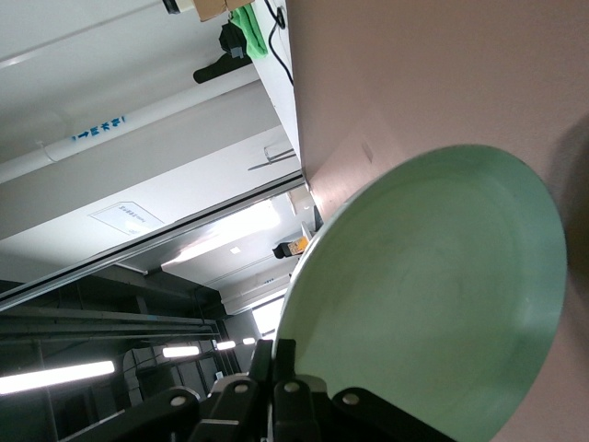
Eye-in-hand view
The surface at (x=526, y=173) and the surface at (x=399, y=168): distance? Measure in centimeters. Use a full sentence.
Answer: The distance of the surface at (x=526, y=173) from the surface at (x=399, y=168) is about 6.3 centimeters.
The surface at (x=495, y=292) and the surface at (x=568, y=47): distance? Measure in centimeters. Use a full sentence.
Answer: The distance of the surface at (x=495, y=292) from the surface at (x=568, y=47) is about 12.0 centimeters.
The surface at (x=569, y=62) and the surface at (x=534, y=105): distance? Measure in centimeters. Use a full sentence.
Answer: The distance of the surface at (x=569, y=62) from the surface at (x=534, y=105) is about 2.8 centimeters.
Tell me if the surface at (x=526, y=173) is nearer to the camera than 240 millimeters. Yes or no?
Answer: yes
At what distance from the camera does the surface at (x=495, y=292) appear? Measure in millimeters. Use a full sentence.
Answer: From the viewpoint of this photo, the surface at (x=495, y=292) is 194 millimeters away.
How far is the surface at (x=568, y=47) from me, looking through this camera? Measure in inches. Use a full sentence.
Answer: The camera sees the surface at (x=568, y=47) at a depth of 5.9 inches.
